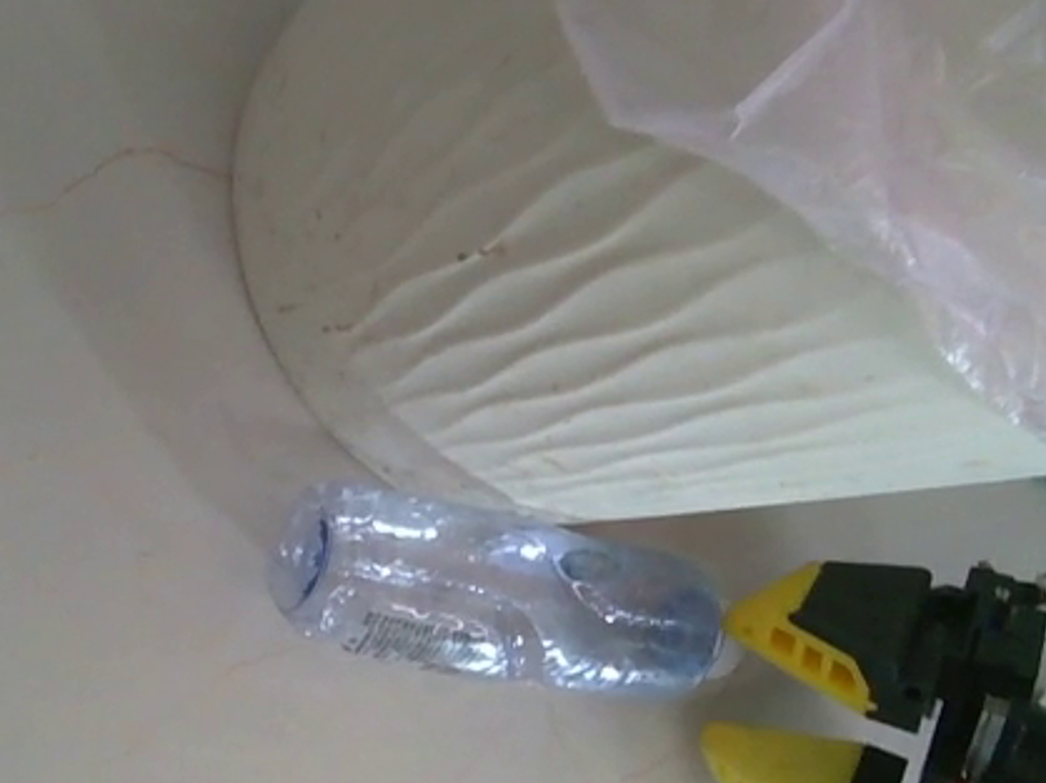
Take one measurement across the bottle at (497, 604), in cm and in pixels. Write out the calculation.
True size ≈ 5.2 cm
Endpoints: (484, 676), (514, 519)
Apparent size = √((514 - 484)² + (676 - 519)²) = 160 px
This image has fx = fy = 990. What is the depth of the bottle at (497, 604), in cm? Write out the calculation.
Distance from the camera = focal length × true size / apparent size = 990 × 5.2 / 160 = 32.2 cm
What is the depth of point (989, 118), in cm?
12.2
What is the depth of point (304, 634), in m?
0.292
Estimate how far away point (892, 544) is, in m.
0.510
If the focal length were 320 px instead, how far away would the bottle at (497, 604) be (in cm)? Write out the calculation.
Distance from the camera = focal length × true size / apparent size = 320 × 5.2 / 160 = 10.4 cm
